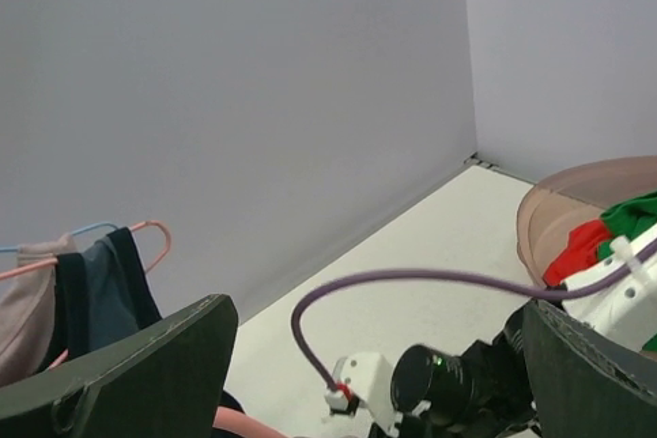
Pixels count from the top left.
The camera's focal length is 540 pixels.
- How far is the pale pink garment at (6, 351) from my fingertips?
A: 0.253m
B: 0.410m
C: 0.666m
- B: 0.410m
